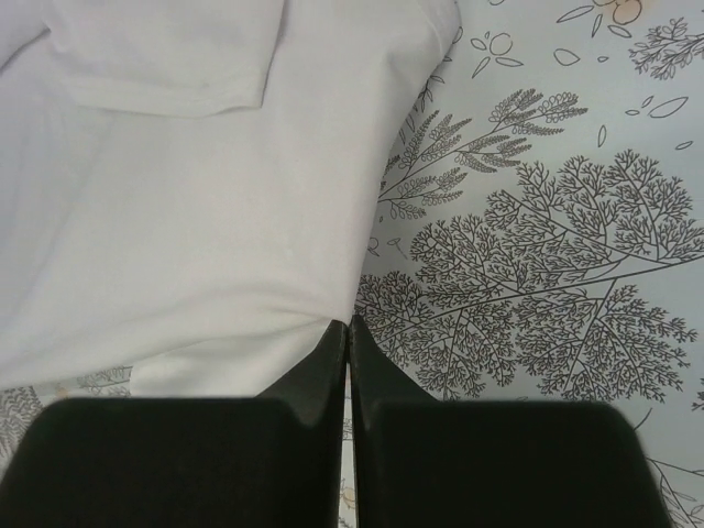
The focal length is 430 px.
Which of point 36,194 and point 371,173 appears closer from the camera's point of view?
point 371,173

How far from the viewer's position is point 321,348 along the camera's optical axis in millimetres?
110

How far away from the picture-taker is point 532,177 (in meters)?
0.170

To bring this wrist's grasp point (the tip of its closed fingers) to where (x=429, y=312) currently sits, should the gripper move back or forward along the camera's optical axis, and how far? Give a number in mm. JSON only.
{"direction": "forward", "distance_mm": 52}

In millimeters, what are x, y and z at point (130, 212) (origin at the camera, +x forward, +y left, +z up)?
(251, 130, 33)

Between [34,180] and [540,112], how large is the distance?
312 mm

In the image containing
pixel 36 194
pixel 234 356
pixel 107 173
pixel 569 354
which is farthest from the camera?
pixel 36 194

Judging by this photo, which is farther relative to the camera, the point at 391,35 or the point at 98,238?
the point at 98,238

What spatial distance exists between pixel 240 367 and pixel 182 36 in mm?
168

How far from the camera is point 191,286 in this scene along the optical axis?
0.750 ft

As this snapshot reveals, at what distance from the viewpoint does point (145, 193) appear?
24.4 centimetres

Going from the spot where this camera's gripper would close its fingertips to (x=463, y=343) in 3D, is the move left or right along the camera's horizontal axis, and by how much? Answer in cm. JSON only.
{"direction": "right", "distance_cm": 5.2}

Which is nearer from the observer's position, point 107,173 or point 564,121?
point 564,121

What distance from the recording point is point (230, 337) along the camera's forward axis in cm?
21.3

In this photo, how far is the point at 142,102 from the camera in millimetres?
234

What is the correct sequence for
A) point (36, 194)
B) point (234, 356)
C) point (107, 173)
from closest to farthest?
point (234, 356) → point (107, 173) → point (36, 194)

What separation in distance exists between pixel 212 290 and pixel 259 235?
3.9 centimetres

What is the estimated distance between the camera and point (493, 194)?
6.98 inches

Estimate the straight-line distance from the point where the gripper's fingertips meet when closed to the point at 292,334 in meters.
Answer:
0.057

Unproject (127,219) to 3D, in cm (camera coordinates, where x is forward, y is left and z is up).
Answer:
(25.3, 13.3, 2.9)

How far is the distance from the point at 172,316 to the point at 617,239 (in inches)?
8.40

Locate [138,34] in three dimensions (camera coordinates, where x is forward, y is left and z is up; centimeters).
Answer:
(22.5, 11.3, 12.3)

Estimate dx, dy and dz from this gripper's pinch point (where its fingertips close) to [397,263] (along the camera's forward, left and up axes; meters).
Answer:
(0.053, -0.023, 0.022)

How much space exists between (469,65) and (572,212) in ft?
0.233

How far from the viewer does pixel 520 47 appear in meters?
0.162

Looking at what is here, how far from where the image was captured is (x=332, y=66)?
0.183m

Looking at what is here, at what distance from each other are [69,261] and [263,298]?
0.161 m
